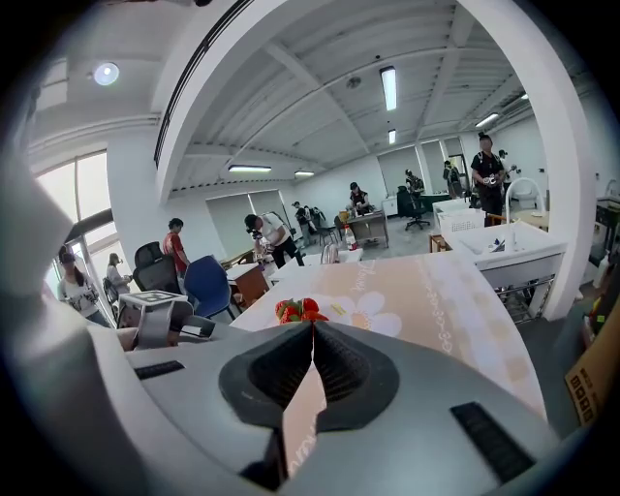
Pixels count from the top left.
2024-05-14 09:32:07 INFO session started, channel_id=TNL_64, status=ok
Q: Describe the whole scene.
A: A wide fisheye view shows a dark gripper over a table with a pale, flower-patterned cloth and a small cluster of red items. Behind it is a bright white room with desks, chairs and a sink, where several people are standing or working.
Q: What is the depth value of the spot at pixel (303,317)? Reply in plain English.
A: That's 0.6 feet.
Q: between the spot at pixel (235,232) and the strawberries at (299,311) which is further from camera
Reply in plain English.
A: I think the spot at pixel (235,232).
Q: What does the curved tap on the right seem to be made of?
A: White plastic or coated metal
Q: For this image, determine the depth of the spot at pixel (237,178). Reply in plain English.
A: Its depth is about 12.6 feet.
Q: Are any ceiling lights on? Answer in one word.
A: Yes
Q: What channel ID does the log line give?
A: The channel ID is TNL_64.
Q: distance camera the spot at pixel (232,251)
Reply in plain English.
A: I'd say 13.6 feet.
